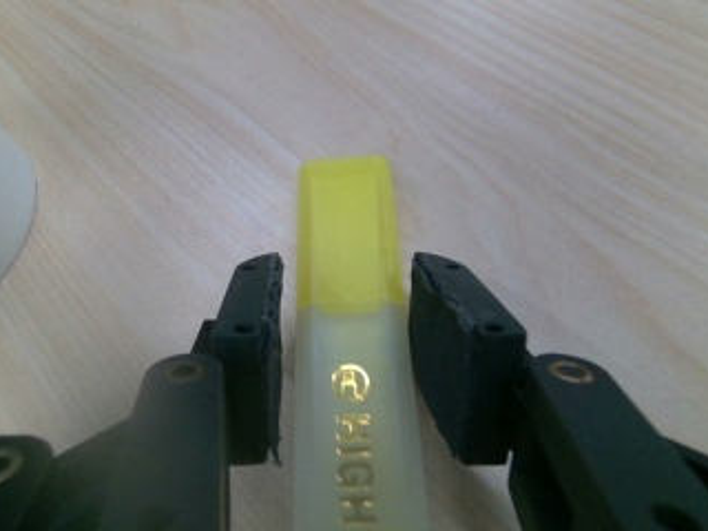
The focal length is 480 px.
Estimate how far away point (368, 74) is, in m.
0.15
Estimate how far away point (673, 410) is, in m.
0.10
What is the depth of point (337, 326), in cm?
9.3
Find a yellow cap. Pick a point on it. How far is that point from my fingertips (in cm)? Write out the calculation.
Where the fingertips would meet: pixel (342, 292), depth ≈ 11.2 cm
Yellow cap: pixel (348, 237), depth ≈ 10.2 cm
Ahead = object depth - fingertip depth = 10.2 - 11.2 = -1.0 cm
Right of the fingertips ≈ 0.0 cm
Down from the fingertips ≈ -1.2 cm
Distance = sqrt(ahead^2 + right^2 + down^2) = sqrt((-1.0)^2 + 0.0^2 + (-1.2)^2) = 1.6 cm
